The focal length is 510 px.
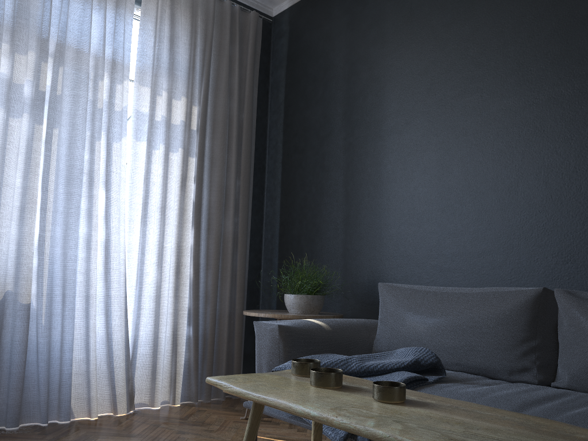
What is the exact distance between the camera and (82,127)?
2.88 metres

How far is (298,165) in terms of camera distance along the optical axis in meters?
3.72

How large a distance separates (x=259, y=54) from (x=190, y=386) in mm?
2426

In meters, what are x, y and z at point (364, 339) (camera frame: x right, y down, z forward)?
(0.36, 0.56, 2.59)

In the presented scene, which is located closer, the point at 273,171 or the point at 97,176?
the point at 97,176

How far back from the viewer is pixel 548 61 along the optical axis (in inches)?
94.5

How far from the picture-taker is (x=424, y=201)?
2.85 meters

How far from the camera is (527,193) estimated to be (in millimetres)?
2411

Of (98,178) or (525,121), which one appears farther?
(98,178)

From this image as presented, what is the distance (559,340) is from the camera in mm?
1942

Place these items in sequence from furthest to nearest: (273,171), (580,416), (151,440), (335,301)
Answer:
1. (273,171)
2. (335,301)
3. (151,440)
4. (580,416)

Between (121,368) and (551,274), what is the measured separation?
7.58 ft

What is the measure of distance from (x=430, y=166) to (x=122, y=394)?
216cm

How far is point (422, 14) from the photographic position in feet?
9.84

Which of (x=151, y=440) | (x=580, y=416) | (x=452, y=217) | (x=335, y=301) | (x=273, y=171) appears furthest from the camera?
(x=273, y=171)

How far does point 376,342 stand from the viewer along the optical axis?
2.55 metres

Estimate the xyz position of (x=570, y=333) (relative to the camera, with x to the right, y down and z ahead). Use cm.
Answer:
(102, 39, 187)

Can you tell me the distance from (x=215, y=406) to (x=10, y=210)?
1640mm

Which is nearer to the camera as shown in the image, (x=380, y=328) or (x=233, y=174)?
(x=380, y=328)

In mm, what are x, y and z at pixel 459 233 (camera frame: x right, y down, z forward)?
(864, 25, 2664)

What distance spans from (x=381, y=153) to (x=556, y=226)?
115 centimetres

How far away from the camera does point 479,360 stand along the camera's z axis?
6.85ft

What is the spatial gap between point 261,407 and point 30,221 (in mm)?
2102
